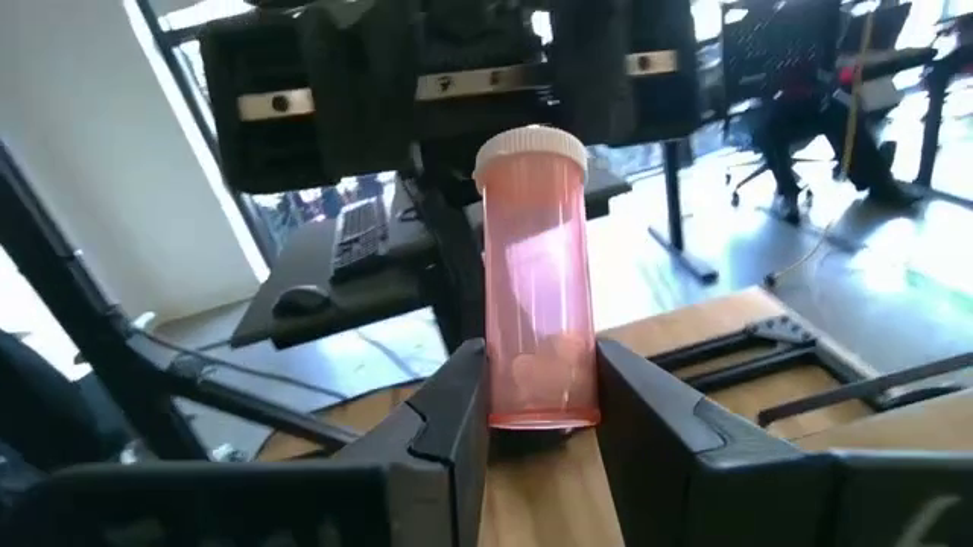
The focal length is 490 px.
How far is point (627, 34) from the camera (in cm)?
17.4
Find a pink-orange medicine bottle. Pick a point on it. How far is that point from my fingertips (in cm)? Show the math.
Where the fingertips would meet: pixel (545, 357), depth ≈ 10.9 cm
Pink-orange medicine bottle: pixel (535, 289), depth ≈ 9.9 cm
Forward = object depth − fingertip depth = 9.9 − 10.9 = -1.0 cm
Right of the fingertips ≈ -0.3 cm
Down from the fingertips ≈ -1.5 cm
Total distance = √(forward² + right² + down²) = √((-1.0)² + (-0.3)² + (-1.5)²) = 1.8 cm
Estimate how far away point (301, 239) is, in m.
1.301
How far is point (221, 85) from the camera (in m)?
0.158
